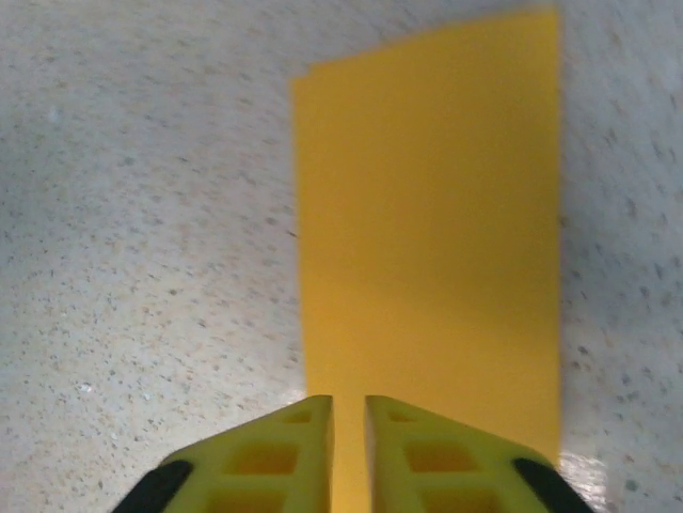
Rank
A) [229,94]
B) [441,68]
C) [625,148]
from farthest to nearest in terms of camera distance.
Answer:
1. [229,94]
2. [441,68]
3. [625,148]

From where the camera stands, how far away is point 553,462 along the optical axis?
5.54 inches

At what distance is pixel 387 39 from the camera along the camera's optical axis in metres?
0.16

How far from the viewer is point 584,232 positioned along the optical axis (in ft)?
0.43

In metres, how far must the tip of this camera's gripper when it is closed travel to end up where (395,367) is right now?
0.07

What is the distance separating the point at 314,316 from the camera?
178 millimetres

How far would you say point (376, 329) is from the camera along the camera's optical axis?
16.6 centimetres

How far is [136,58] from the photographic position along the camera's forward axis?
214 millimetres

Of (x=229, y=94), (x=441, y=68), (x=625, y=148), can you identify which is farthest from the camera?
(x=229, y=94)

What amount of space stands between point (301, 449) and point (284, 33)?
0.17 metres

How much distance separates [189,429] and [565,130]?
21.4cm

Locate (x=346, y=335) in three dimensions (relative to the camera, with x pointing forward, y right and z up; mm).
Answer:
(172, 1, -30)

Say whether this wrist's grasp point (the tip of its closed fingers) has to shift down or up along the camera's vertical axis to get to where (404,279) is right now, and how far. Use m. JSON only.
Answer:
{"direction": "up", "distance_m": 0.028}

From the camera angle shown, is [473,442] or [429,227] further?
[429,227]

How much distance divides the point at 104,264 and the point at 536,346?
0.734 feet

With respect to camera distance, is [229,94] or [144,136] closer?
[229,94]

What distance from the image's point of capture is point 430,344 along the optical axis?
0.514ft

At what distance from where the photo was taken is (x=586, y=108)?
5.12 inches

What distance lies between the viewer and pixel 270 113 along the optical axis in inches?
7.11

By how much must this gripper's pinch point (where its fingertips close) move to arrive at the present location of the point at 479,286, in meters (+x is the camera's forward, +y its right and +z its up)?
(0.055, 0.047, 0.025)

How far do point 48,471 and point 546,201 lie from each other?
336 millimetres

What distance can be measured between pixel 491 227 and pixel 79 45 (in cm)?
24.4

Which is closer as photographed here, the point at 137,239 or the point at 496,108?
the point at 496,108

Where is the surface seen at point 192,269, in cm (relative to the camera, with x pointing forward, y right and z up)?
(20.6, -7.4, -0.4)

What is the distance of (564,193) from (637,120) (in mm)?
29

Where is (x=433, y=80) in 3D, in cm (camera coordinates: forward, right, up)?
(15.0, 3.3, 6.5)

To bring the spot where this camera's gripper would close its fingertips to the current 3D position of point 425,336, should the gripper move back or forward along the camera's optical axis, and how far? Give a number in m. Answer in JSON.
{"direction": "forward", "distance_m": 0.064}
